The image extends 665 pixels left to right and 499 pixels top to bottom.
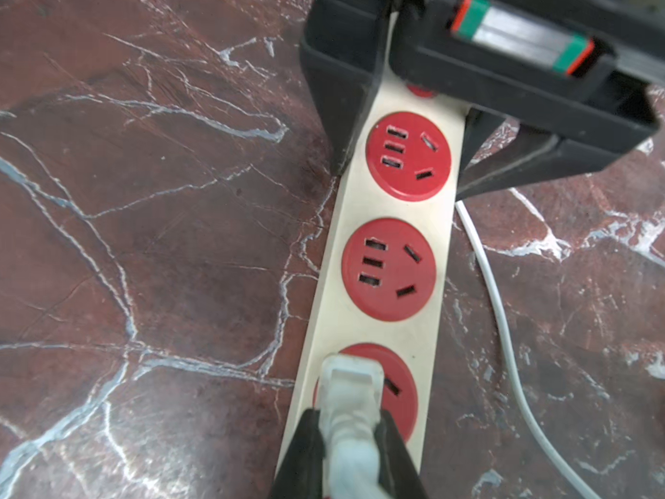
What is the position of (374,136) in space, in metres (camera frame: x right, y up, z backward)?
(0.017, 0.043, -0.129)

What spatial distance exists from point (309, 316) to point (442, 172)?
81 millimetres

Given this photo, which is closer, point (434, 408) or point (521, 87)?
point (521, 87)

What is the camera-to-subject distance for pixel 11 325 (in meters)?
0.125

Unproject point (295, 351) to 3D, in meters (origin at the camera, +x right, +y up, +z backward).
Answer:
(-0.016, -0.041, -0.142)

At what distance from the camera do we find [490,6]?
6.2 cm

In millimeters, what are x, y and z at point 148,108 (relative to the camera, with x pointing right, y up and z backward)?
(-83, 60, -148)

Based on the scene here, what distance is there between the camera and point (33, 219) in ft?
0.433

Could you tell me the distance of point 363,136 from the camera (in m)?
0.130

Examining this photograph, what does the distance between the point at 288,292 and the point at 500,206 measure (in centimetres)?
12.3

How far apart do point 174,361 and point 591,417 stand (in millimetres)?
205

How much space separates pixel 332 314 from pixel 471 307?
0.084 m

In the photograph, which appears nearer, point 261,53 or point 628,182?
point 261,53

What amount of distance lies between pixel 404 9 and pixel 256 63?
0.109m

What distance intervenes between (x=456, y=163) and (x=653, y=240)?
0.162m

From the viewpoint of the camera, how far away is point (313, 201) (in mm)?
155

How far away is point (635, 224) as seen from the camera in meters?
0.192

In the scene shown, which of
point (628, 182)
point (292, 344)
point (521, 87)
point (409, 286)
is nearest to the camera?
point (521, 87)

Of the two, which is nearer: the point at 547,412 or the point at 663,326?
the point at 547,412

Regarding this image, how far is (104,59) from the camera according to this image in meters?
0.148

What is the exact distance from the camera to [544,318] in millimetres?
168

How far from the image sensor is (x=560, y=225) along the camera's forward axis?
0.593 feet

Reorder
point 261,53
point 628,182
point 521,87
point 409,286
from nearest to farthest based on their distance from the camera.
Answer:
point 521,87 → point 409,286 → point 261,53 → point 628,182
